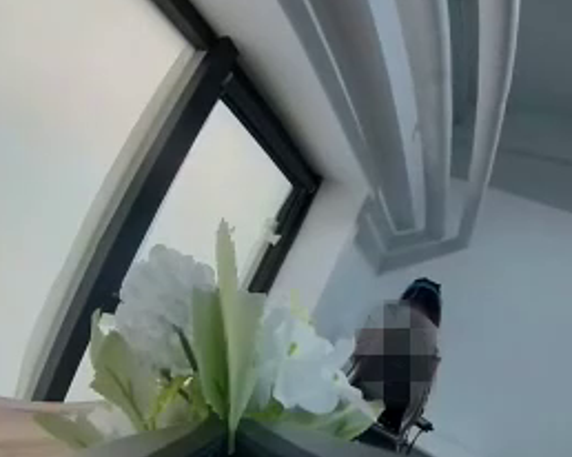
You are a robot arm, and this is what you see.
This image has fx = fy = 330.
1. Where along the depth axis is the flowers seen at (222, 349), counting from the camera? (in inches) No need to be exact. Spell it out.
four inches
2. If I'm looking through this camera, how far away is the spot at pixel (511, 127)? (in inches) No need to be exact. Spell it out.
one hundred one inches
3. What distance separates the spot at pixel (227, 289) from the camera? (in inches) No need to be exact. Spell it out.
four inches
4. Can you tell how far the spot at pixel (342, 105) is from the camera? (in inches) No need to be exact. Spell it out.
forty-seven inches
